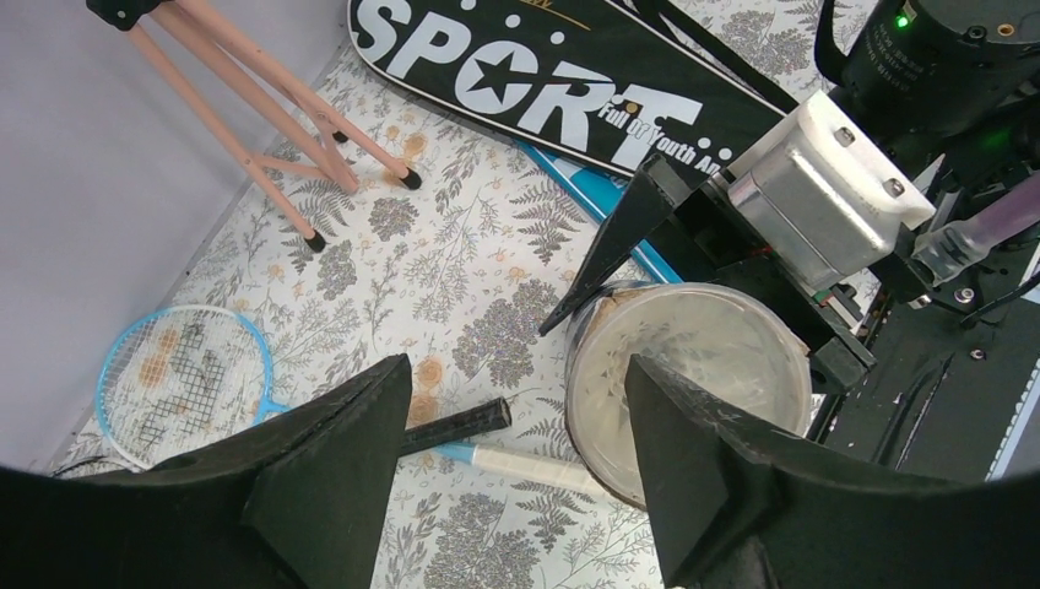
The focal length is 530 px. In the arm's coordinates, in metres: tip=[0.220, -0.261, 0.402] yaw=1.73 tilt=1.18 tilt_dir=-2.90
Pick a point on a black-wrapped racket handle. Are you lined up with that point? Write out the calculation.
Black-wrapped racket handle: pixel (488, 417)
Spot straight below the gripper: (599, 435)
Gap right in the image ≈ -0.101 m
Gap up in the image ≈ 0.015 m
Image right, in the arm's axes = (cos(yaw), sin(yaw)) = (cos(1.73), sin(1.73)) = (-0.159, 0.987)
Image up, in the arm's axes = (-sin(yaw), cos(yaw)) = (-0.987, -0.159)
Move = gap right × image right + gap up × image up = -0.101 × (-0.159, 0.987) + 0.015 × (-0.987, -0.159) = (0.001, -0.102) m
Goal = tip + move = (0.220, -0.261) + (0.001, -0.102) = (0.221, -0.363) m
Length of the move = √(0.001² + (-0.102)²) = 0.102 m
Lined up (within 0.02 m)? 0.102 ≥ 0.02, so no
